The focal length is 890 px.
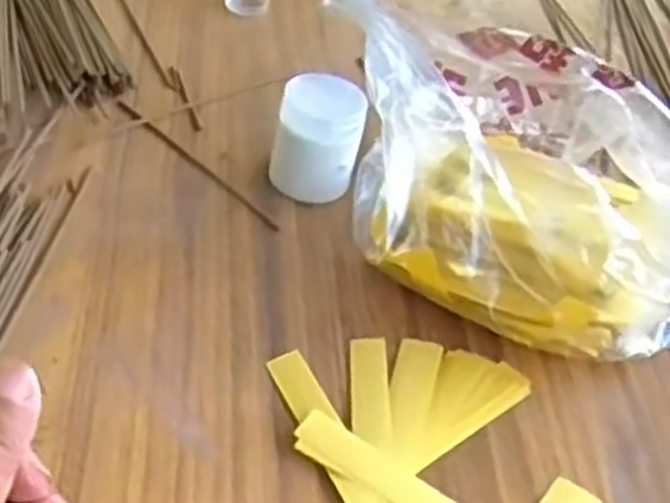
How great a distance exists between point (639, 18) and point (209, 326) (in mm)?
585

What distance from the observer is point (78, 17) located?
2.161 ft

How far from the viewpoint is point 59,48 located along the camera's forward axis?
2.086 feet

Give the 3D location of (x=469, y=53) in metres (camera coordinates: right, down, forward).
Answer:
(0.093, -0.137, 0.621)

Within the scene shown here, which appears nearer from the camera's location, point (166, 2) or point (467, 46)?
point (467, 46)

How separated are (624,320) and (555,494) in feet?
0.403

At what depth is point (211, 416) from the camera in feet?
1.499

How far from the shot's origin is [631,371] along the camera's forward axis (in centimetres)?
52.9

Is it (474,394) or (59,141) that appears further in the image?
(59,141)

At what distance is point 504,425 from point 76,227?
0.891ft

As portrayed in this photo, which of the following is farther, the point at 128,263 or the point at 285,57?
the point at 285,57

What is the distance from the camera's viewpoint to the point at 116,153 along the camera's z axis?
1.925 ft

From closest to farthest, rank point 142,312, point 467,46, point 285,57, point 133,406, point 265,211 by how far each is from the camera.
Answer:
point 133,406 → point 142,312 → point 265,211 → point 467,46 → point 285,57

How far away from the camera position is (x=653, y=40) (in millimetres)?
838

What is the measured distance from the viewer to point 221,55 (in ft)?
2.301

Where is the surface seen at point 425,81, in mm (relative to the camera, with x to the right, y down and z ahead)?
(54, -103, 540)

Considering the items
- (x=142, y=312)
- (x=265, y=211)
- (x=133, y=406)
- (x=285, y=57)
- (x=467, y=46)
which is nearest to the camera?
(x=133, y=406)

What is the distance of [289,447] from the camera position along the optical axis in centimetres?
44.8

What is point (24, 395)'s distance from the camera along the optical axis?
0.247m

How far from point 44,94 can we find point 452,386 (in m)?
0.345

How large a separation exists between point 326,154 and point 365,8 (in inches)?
3.67

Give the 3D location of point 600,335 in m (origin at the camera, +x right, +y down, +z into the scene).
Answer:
(0.143, 0.045, 0.488)
